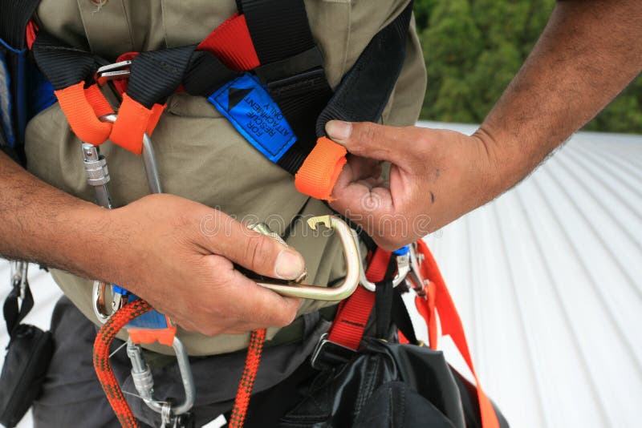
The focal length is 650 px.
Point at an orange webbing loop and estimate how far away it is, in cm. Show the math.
Location: (82, 115)
Edge pixels: (64, 88), (101, 143)
Span in pixels = sqrt((101 - 64)^2 + (143 - 88)^2) = 66 px
True span ≈ 4.1 cm
Distance from the camera = focal length * true span / span in pixels = 650 * 4.1 / 66 = 40.4 cm
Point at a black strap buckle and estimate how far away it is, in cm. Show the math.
Location: (290, 67)
Edge pixels: (257, 76), (323, 57)
Span in pixels = sqrt((323 - 257)^2 + (76 - 57)^2) = 69 px
True span ≈ 4.5 cm
Distance from the camera = focal length * true span / span in pixels = 650 * 4.5 / 69 = 42.4 cm
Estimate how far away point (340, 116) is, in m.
0.435
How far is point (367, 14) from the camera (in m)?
0.434
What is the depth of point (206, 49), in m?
0.416
